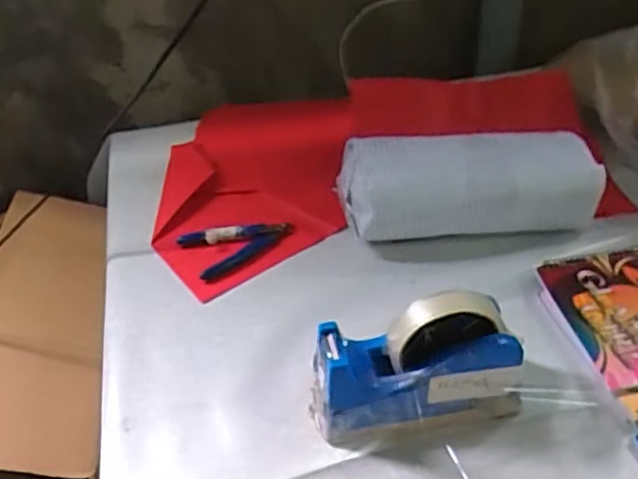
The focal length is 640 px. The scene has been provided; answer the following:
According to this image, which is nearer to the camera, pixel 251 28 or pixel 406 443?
pixel 406 443

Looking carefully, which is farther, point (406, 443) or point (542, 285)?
point (542, 285)

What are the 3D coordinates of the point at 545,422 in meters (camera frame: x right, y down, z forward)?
(0.180, 0.146, 0.510)

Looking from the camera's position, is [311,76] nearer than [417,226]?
No

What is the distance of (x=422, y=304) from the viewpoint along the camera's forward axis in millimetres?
469

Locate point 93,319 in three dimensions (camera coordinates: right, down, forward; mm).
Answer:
(-267, 95, 762)

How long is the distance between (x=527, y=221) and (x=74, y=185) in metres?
0.699

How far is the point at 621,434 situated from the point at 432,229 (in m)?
0.257

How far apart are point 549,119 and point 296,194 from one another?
1.139 ft

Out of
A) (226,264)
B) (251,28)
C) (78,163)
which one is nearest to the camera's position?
(226,264)

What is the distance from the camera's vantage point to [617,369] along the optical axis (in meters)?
0.531

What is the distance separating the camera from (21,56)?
2.775 ft

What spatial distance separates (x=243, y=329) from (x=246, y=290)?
53 millimetres

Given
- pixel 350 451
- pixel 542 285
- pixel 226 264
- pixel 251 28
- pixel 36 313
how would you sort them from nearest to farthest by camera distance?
pixel 350 451 → pixel 542 285 → pixel 226 264 → pixel 36 313 → pixel 251 28

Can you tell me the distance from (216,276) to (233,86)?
0.437 m

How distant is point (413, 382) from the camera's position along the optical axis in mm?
482

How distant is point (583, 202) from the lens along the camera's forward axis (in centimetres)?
65.0

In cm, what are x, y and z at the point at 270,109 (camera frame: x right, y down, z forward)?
(-6.5, -17.3, 85.6)

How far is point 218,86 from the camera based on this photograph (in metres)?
0.979

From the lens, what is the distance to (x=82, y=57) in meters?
0.874

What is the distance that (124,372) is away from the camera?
1.840 feet

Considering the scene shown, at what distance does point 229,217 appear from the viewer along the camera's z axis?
2.388 feet

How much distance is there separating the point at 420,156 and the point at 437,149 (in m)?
0.021
